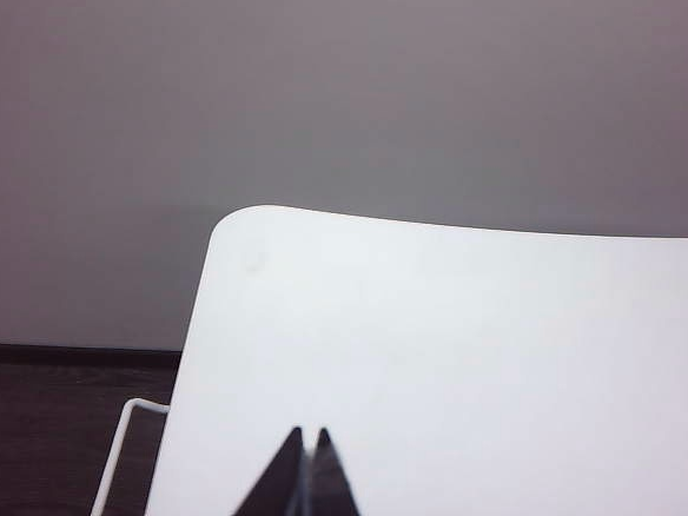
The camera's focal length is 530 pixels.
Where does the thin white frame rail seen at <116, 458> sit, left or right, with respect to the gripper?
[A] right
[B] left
B
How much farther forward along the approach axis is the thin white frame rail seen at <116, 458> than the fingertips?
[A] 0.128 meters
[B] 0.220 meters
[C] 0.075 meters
A
